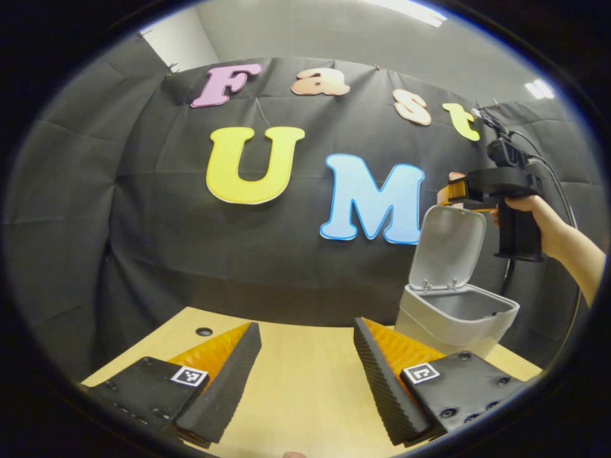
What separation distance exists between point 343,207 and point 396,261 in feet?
1.008

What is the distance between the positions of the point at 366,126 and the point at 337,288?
74.7cm

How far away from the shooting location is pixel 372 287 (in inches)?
27.93

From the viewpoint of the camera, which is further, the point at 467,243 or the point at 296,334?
the point at 296,334

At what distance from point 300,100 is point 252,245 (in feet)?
2.308

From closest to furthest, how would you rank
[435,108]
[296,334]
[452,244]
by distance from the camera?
[452,244] < [296,334] < [435,108]

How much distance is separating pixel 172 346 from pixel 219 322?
23.7 centimetres

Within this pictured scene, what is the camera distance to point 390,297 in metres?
0.708

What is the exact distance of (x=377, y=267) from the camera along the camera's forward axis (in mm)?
710

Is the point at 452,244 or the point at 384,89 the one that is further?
the point at 384,89

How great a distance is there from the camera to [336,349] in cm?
54.0

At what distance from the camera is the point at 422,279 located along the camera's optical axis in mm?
397

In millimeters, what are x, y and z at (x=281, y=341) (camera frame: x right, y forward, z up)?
(-78, 572, -418)

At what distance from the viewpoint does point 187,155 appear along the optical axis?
67.1cm

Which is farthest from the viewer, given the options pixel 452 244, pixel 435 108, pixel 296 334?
pixel 435 108

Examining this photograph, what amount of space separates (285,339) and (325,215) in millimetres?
505

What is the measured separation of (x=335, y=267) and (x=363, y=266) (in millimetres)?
107

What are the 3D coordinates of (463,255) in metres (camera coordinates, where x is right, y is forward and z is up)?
(0.404, 0.402, -0.072)

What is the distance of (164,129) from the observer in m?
0.659

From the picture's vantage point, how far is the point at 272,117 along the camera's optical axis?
700mm

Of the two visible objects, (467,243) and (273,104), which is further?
(273,104)

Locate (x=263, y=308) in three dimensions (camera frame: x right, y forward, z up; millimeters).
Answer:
(-158, 697, -335)

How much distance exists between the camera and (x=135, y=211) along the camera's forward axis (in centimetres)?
64.8
